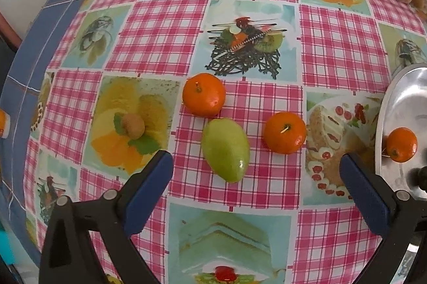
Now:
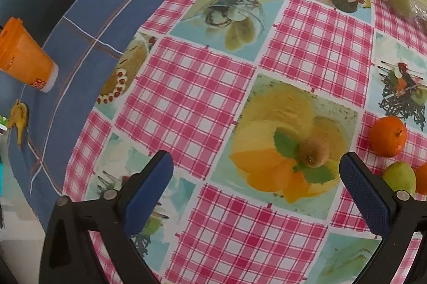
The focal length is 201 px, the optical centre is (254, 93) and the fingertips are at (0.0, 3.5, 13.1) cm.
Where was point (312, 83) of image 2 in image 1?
[139, 69]
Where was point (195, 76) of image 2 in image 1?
[72, 92]
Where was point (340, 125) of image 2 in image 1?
[161, 98]
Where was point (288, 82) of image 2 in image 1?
[122, 75]
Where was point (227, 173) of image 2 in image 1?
[90, 156]
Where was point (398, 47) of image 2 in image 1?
[238, 4]
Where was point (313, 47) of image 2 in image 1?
[144, 38]
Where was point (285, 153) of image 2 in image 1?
[121, 132]
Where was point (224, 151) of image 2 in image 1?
[88, 140]
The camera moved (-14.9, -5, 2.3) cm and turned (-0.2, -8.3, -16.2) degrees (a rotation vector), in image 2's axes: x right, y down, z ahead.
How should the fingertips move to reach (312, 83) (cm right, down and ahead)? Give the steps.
Match in image 1: (139, 69)
Lens distortion: too large to triangulate
Estimated depth: about 19.7 cm
Right of the camera: about 5.9 cm
Down from the camera: about -1.0 cm
From the fingertips = (right, down, depth) - fingertips = (5.9, -1.0, 19.7) - (0.0, 3.5, 13.1) = (5.9, -4.5, 6.6) cm
Is that point where the fingertips would close? no
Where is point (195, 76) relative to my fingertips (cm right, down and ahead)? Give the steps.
Match in image 1: (72, 92)
Lens distortion: too large to triangulate
Estimated depth: about 20.0 cm
Right of the camera: about -6.1 cm
Down from the camera: about -1.7 cm
From the fingertips = (right, down, depth) - fingertips = (-6.1, -1.7, 20.0) - (0.0, 3.5, 13.1) = (-6.1, -5.2, 6.9) cm
Is that point where the fingertips would close? no
